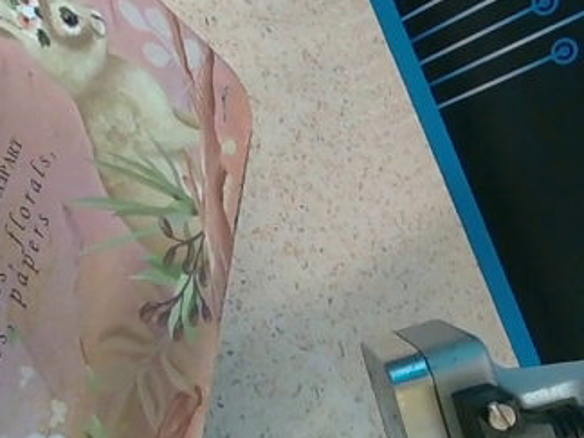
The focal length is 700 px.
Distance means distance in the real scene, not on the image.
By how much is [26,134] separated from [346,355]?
0.805ft

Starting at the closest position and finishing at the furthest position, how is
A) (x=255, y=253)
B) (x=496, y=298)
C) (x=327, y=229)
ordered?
(x=255, y=253), (x=327, y=229), (x=496, y=298)

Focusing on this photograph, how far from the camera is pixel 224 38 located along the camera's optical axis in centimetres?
34.8

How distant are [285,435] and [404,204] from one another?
0.201 m

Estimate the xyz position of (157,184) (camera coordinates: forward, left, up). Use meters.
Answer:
(0.150, 0.029, 0.007)

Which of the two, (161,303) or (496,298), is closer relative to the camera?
(161,303)

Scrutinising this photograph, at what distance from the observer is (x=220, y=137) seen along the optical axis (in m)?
0.173

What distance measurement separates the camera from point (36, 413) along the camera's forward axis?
0.113 m

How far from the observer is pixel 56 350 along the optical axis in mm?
119

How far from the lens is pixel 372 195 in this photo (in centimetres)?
41.9

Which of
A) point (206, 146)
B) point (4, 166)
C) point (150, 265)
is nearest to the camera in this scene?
point (4, 166)

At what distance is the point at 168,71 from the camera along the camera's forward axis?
0.164 meters

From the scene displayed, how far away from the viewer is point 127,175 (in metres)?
0.144

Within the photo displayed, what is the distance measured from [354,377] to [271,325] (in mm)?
63

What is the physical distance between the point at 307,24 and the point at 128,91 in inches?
11.33

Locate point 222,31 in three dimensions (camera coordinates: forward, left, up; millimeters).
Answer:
(348, 35, 92)

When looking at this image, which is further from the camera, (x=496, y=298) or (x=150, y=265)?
(x=496, y=298)

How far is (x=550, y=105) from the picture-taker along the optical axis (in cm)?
53.1

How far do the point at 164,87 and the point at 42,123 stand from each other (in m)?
0.037

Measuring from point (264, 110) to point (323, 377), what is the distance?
13.4cm

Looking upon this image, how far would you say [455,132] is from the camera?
0.570 metres

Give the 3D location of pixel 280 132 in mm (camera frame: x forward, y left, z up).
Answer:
(361, 7, 44)
